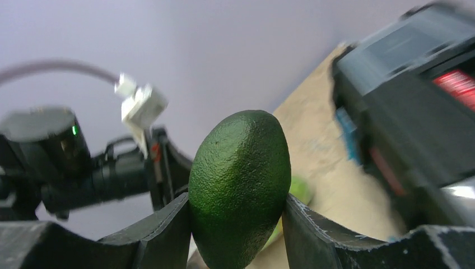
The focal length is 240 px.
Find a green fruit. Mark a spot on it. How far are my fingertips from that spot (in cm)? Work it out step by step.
Where the fingertips would meet: at (237, 197), depth ≈ 14.6 cm
Green fruit: at (241, 175), depth ≈ 10.8 cm
Ahead = object depth - fingertip depth = 10.8 - 14.6 = -3.8 cm
Right of the fingertips ≈ 0.2 cm
Down from the fingertips ≈ -1.9 cm
Straight-line distance = sqrt(ahead^2 + right^2 + down^2) = sqrt((-3.8)^2 + 0.2^2 + (-1.9)^2) = 4.3 cm
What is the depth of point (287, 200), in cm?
12.7
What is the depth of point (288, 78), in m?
0.79
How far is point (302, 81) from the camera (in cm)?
81.6
